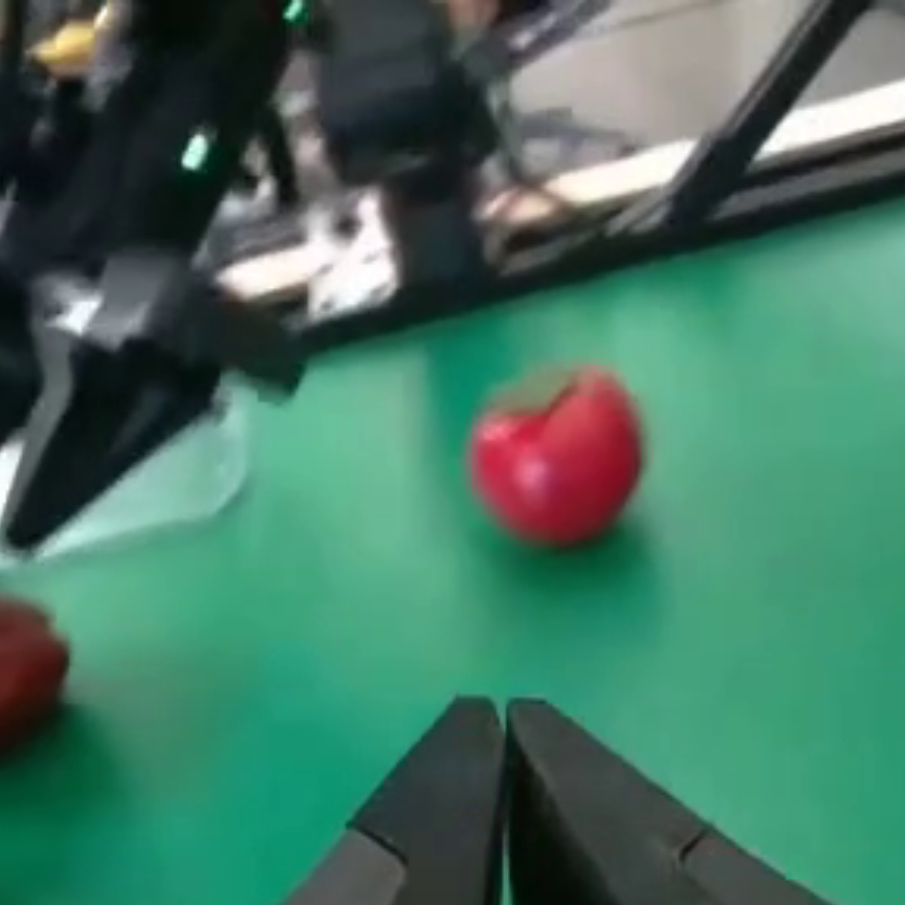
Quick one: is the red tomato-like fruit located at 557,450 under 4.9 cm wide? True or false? False.
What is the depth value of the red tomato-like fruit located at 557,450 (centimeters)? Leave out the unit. 36.9
